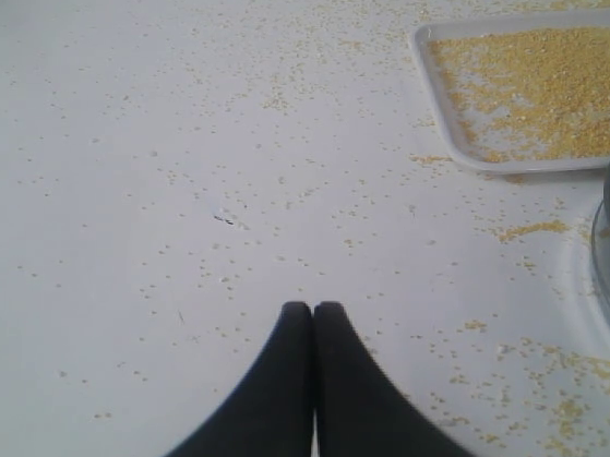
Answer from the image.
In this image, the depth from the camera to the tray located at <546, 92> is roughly 38.8cm.
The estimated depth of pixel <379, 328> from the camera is 27.0cm.
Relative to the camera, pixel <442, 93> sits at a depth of 39.8cm.
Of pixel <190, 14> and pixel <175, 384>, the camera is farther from pixel <190, 14>.
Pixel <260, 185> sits 34.5cm from the camera.
